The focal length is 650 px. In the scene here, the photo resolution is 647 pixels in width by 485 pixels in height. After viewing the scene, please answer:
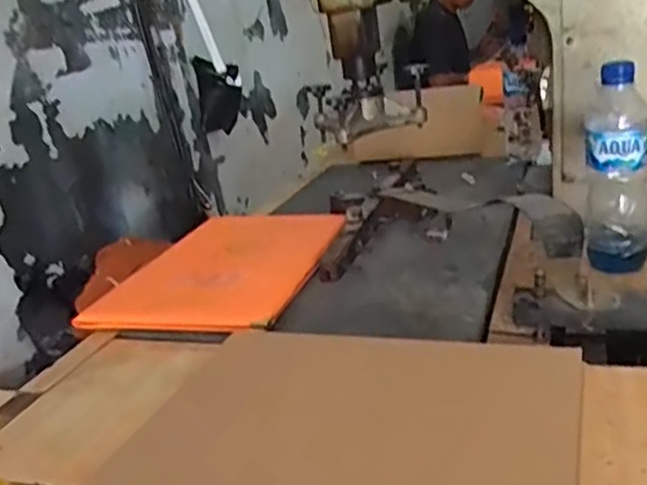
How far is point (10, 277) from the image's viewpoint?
121.1cm

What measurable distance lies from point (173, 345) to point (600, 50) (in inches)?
24.15

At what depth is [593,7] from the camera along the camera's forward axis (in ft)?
2.523

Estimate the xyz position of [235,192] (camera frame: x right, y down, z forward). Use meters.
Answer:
(-0.262, -0.150, 1.958)

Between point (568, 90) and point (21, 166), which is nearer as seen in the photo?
point (568, 90)

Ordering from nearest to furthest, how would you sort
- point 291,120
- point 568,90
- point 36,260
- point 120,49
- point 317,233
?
point 568,90, point 317,233, point 36,260, point 120,49, point 291,120

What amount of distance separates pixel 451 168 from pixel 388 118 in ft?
1.013

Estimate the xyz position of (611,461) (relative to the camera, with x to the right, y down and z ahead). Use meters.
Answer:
(0.197, 0.150, 0.435)

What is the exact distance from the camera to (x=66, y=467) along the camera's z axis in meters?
0.541

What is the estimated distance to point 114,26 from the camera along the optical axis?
1638mm

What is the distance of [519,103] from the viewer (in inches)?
45.61

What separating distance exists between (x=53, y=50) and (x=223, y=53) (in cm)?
61.8

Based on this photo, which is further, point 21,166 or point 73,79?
point 73,79

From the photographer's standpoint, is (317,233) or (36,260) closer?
(317,233)

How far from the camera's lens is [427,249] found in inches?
33.16

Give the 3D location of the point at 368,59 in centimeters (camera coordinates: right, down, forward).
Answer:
(6.5, -26.7, 94.3)

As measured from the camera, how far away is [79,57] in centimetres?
152.3

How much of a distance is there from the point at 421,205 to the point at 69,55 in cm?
95.5

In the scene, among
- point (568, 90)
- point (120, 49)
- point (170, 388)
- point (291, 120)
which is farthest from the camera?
point (291, 120)

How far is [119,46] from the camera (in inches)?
64.36

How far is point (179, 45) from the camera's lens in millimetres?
1834

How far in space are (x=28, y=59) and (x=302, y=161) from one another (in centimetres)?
112.8

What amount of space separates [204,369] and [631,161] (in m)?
0.477
